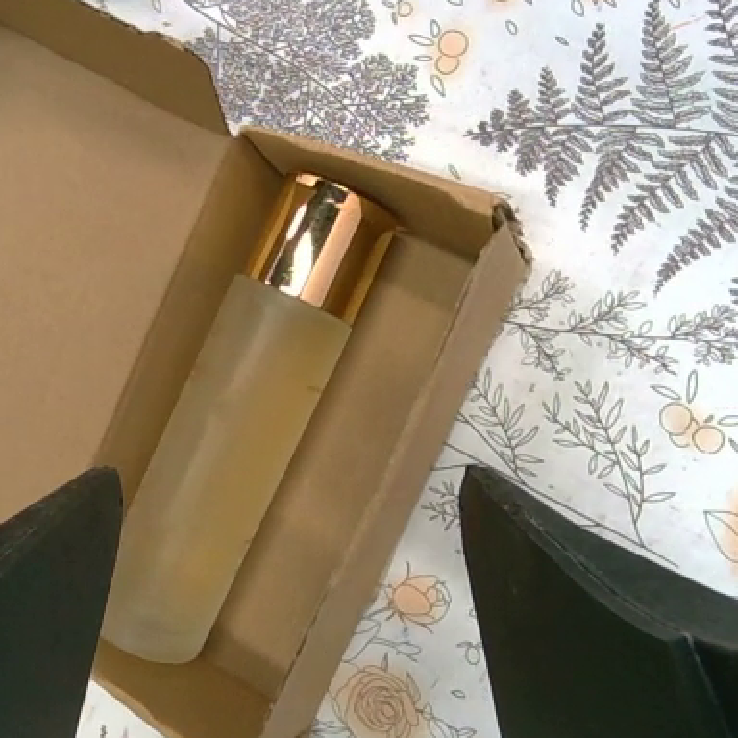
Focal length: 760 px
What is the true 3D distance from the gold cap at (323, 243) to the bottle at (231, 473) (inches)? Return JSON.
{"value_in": 3.2}
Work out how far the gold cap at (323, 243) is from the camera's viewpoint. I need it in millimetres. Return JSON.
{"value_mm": 242}
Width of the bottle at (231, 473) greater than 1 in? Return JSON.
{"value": true}
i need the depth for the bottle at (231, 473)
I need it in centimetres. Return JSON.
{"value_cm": 25.1}
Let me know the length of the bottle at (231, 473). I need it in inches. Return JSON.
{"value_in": 6.5}
